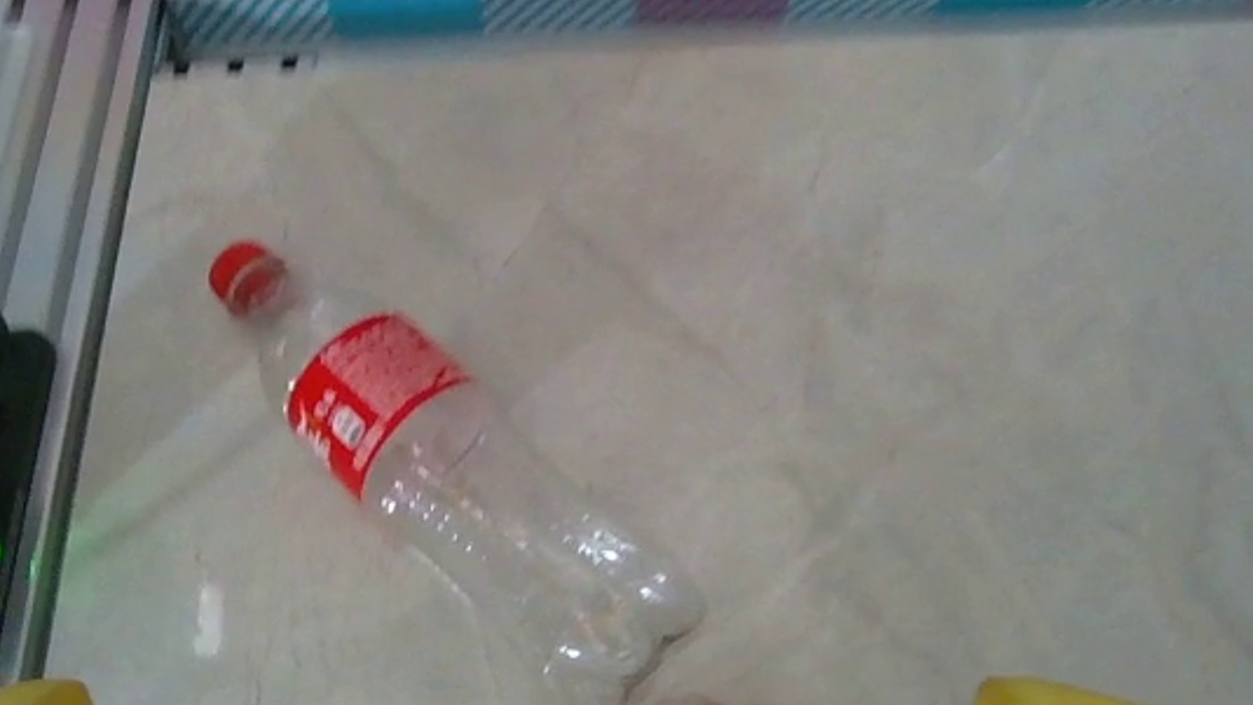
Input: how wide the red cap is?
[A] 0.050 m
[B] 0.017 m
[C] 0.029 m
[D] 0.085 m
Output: [C]
